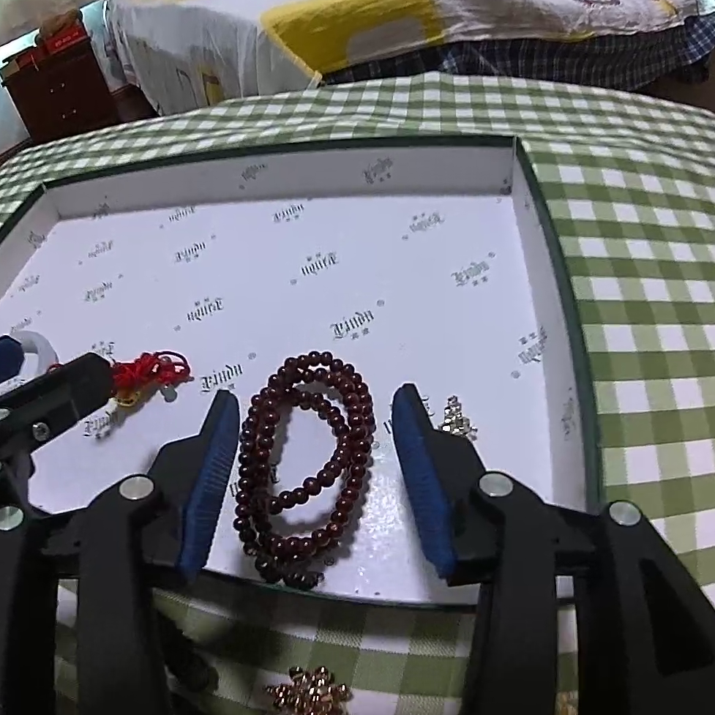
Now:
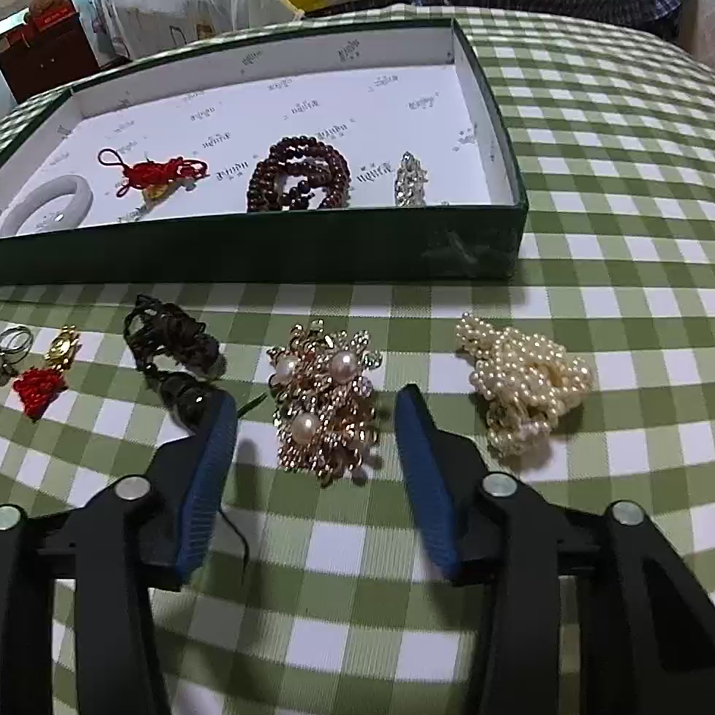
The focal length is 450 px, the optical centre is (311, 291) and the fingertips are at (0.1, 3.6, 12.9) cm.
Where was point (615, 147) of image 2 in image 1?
[683, 300]
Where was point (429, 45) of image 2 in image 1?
[482, 169]
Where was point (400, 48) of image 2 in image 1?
[444, 171]
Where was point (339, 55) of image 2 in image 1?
[366, 176]
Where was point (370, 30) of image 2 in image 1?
[407, 146]
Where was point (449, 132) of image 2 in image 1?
[507, 339]
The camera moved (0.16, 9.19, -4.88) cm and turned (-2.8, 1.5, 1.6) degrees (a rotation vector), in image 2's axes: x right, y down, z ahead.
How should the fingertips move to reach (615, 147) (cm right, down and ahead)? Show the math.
Match in image 1: (683, 300)
Lens distortion: too large to triangulate
Depth by eye ≈ 19.5 cm
Right of the camera ≈ 16.6 cm
Down from the camera ≈ -7.9 cm
From the fingertips = (right, down, depth) − fingertips = (16.6, -7.9, 19.5) − (0.1, 3.6, 12.9) = (16.5, -11.5, 6.6) cm
Is that point where the fingertips would close? no
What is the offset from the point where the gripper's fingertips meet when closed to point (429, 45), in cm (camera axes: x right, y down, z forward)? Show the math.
Match in image 1: (482, 169)
Lens distortion: too large to triangulate
Depth by eye ≈ 27.1 cm
Right of the camera ≈ 8.2 cm
Down from the camera ≈ -17.1 cm
From the fingertips = (right, down, depth) − fingertips = (8.2, -17.1, 27.1) − (0.1, 3.6, 12.9) = (8.1, -20.7, 14.2) cm
Is that point where the fingertips would close? no
